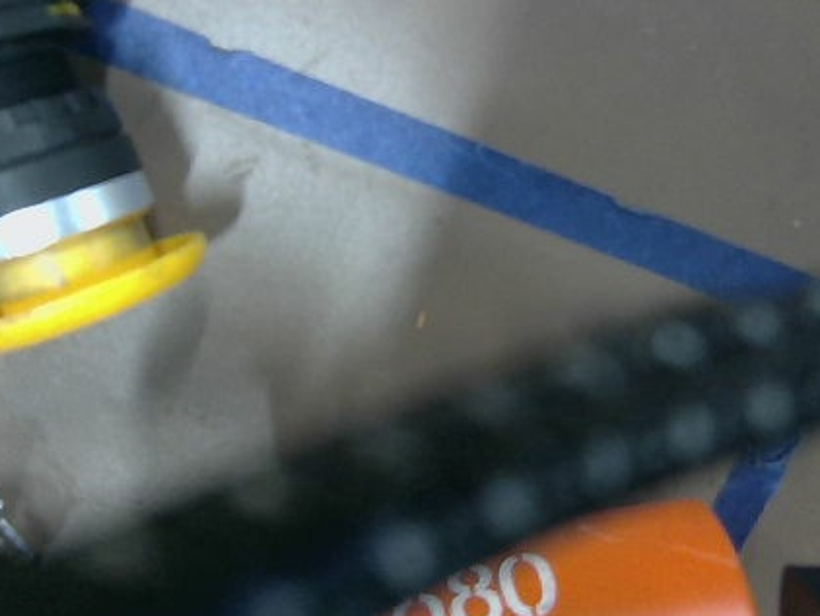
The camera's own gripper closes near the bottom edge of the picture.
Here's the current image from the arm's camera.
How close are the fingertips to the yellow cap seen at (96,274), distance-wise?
8.9 centimetres
